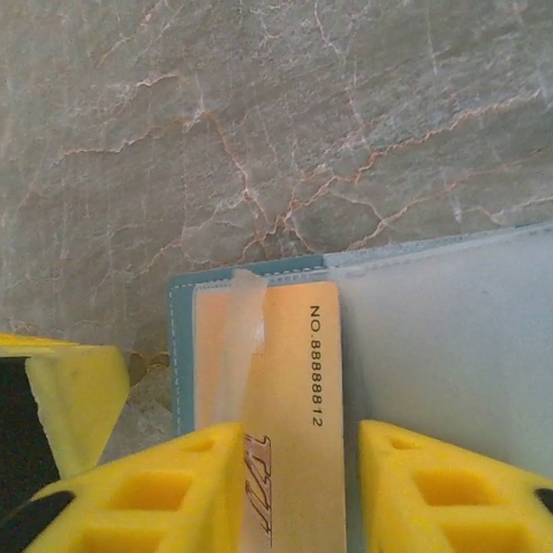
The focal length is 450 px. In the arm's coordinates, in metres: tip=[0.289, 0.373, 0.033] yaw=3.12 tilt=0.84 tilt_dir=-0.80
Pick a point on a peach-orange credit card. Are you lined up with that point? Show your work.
Peach-orange credit card: at (296, 347)
Where the gripper would land if lowered vertically: (310, 439)
Gap right in the image ≈ -0.004 m
Gap up in the image ≈ 0.019 m
Image right, in the arm's axes = (cos(yaw), sin(yaw)) = (cos(3.12), sin(3.12)) = (-1.000, 0.022)
Image up, in the arm's axes = (-sin(yaw), cos(yaw)) = (-0.022, -1.000)
Move = gap right × image right + gap up × image up = -0.004 × (-1.000, 0.022) + 0.019 × (-0.022, -1.000) = (0.004, -0.019) m
New position = tip + move = (0.289, 0.373) + (0.004, -0.019) = (0.293, 0.354) m
Distance to move = √(0.004² + (-0.019)²) = 0.019 m
Lined up (within 0.02 m)? 0.019 < 0.02, so yes
